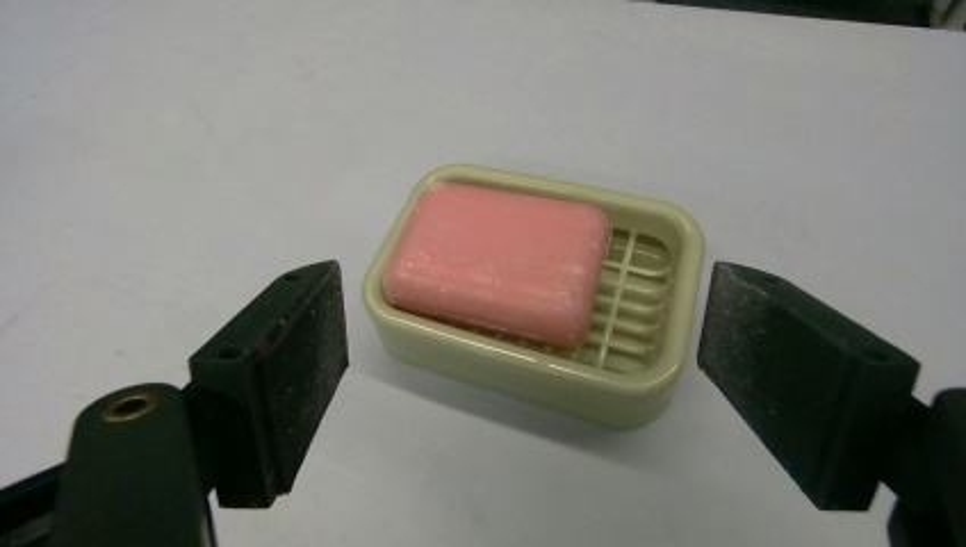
<question>Width of the pink soap greater than 10 cm?</question>
<answer>No</answer>
<question>Width of the soap dish greater than 23 cm?</question>
<answer>No</answer>
<question>The pink soap — depth in centimetres? Roughly is fine. Just the number.</question>
<answer>18</answer>
